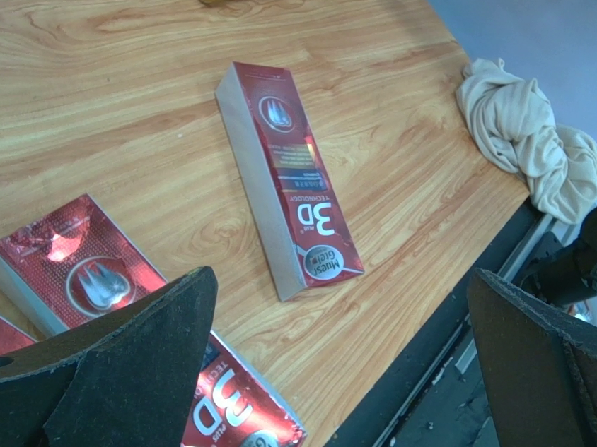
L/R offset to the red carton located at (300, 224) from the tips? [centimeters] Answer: The TCP must translate sideways to align with the red carton located at (300, 224), by 3.2 centimeters left.
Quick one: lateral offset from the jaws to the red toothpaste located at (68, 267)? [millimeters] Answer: In the left-right direction, the red toothpaste located at (68, 267) is displaced from the claw by 144 millimeters left.
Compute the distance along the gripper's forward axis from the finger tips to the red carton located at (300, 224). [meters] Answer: To be level with the red carton located at (300, 224), the gripper must still advance 0.138 meters.
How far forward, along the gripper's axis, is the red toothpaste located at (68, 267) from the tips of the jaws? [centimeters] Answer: Along the gripper's pointing direction, the red toothpaste located at (68, 267) lies ahead of the fingertips by 5.4 centimeters.
